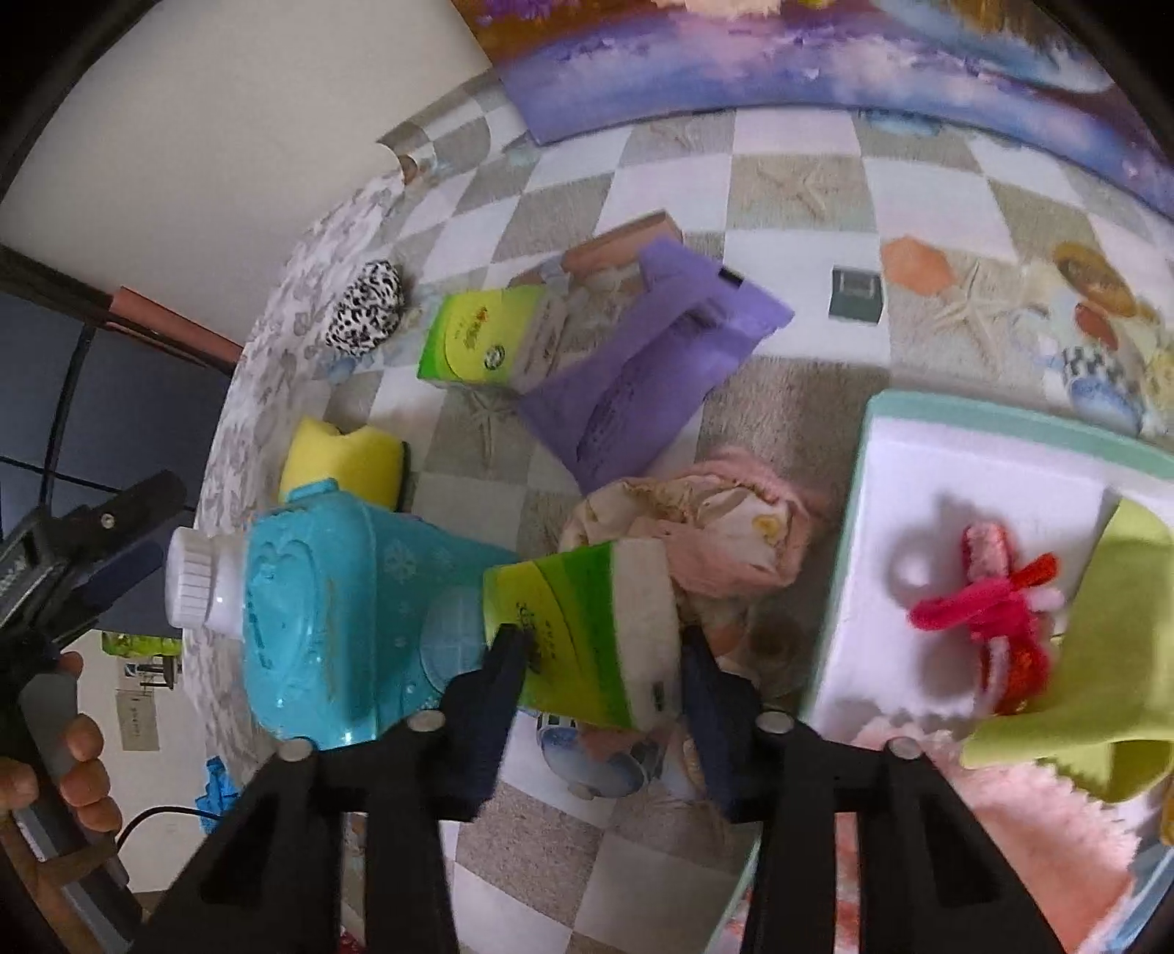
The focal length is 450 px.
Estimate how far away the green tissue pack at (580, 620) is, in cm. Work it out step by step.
Real span ≈ 4.4 cm
Edge pixels: (564, 552), (606, 729)
Span in pixels = √((606 − 564)² + (729 − 552)²) = 182 px
Depth = focal length × real span ÷ span in pixels = 450 × 4.4 ÷ 182 = 10.9 cm
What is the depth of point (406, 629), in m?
0.11
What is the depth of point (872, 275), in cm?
13.0
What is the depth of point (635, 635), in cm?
10.0
